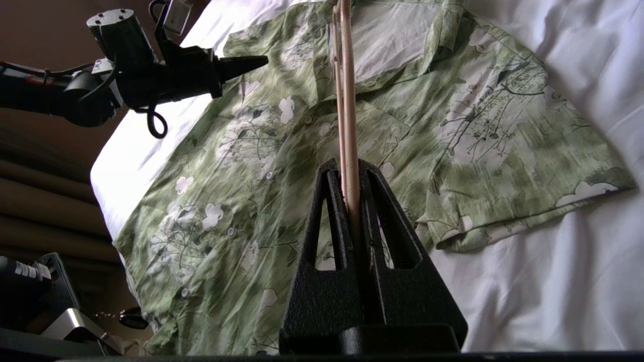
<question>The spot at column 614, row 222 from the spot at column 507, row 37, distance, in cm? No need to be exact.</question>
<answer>24</answer>
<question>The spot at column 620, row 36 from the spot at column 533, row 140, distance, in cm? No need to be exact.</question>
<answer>13</answer>
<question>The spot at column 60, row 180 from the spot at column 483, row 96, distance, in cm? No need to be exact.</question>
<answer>142</answer>
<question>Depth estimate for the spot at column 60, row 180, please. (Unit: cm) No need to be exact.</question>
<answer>119</answer>
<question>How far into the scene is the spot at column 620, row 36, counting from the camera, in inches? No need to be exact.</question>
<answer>13</answer>
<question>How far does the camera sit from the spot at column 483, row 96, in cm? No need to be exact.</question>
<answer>37</answer>
